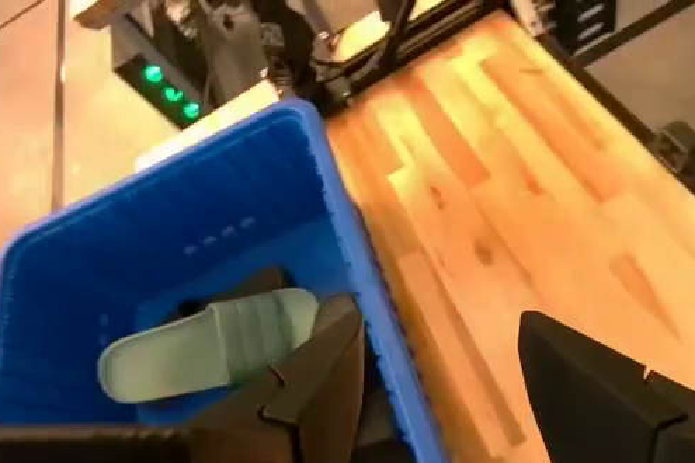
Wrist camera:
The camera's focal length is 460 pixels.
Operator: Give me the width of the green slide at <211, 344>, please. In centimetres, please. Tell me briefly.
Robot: The width across the green slide at <211, 344> works out to 10.0 centimetres.
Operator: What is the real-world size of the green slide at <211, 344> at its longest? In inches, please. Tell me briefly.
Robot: The longest measurement of the green slide at <211, 344> is around 11.3 inches.
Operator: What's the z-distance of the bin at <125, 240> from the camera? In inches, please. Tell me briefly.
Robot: Relative to the camera, the bin at <125, 240> sits at a depth of 23.8 inches.
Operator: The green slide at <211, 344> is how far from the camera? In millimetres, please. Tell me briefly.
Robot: Relative to the camera, the green slide at <211, 344> sits at a depth of 563 millimetres.
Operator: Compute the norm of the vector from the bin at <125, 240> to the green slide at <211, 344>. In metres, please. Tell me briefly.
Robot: From the bin at <125, 240> to the green slide at <211, 344> it is 0.193 metres.
